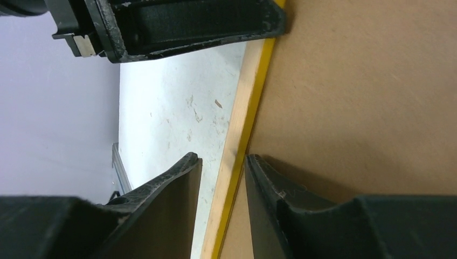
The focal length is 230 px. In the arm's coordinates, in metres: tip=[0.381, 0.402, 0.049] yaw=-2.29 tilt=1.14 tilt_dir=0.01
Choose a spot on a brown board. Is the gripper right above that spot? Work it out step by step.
Brown board: at (354, 132)
Where the gripper would land: (257, 151)
Gap right in the image ≈ 0.067 m
Gap up in the image ≈ 0.022 m
Image right, in the arm's axes = (cos(yaw), sin(yaw)) = (cos(-2.29), sin(-2.29)) = (-0.659, -0.752)
Image up, in the arm's axes = (-sin(yaw), cos(yaw)) = (0.752, -0.659)
Move = gap right · image right + gap up · image up = 0.067 · (-0.659, -0.752) + 0.022 · (0.752, -0.659) = (-0.028, -0.065) m
Goal = tip + move = (0.381, 0.402) + (-0.028, -0.065) = (0.353, 0.337) m
Distance to move = √((-0.028)² + (-0.065)²) = 0.071 m
Lined up (within 0.02 m)? 0.071 ≥ 0.02, so no
